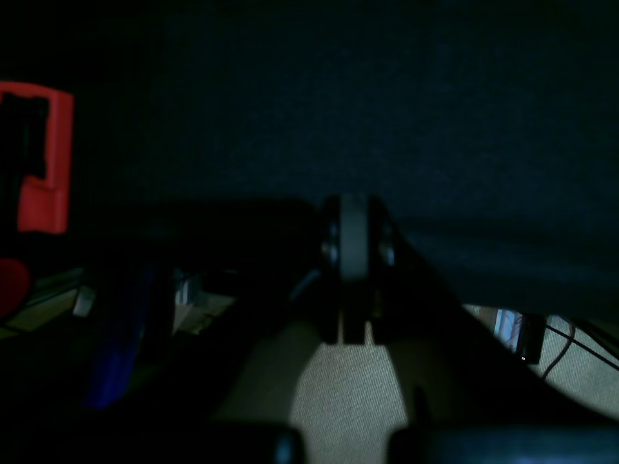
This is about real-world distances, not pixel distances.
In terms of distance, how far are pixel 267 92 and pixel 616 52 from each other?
11.9 centimetres

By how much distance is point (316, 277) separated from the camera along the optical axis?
0.085 meters

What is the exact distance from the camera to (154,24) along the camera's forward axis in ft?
0.453

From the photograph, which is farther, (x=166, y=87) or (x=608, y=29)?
(x=166, y=87)

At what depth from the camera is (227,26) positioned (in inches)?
5.18

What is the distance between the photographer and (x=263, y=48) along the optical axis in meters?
0.130

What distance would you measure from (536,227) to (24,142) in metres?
0.188

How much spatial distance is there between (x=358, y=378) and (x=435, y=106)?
0.859m

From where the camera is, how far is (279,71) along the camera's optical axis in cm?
13.0

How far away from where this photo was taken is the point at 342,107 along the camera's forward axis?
12.6 cm

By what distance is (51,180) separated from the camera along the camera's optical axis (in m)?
0.146

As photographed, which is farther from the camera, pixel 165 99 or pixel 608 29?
pixel 165 99

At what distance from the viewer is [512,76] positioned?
0.111m

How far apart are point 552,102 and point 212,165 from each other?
12.4 cm

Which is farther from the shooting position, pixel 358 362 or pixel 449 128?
pixel 358 362

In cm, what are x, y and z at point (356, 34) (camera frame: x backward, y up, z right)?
(-12.1, 6.9, 1.7)

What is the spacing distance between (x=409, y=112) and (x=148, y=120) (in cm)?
10.0

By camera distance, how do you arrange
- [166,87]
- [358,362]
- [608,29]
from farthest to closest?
[358,362] → [166,87] → [608,29]

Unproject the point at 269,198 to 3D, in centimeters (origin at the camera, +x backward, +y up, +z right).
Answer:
(-13.7, 1.3, -1.5)

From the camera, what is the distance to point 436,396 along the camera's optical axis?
0.065m

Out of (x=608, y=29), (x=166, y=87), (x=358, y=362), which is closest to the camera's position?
(x=608, y=29)

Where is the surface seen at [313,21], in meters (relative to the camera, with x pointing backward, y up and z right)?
(-0.124, 0.074, 0.002)

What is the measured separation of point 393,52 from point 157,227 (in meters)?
0.112
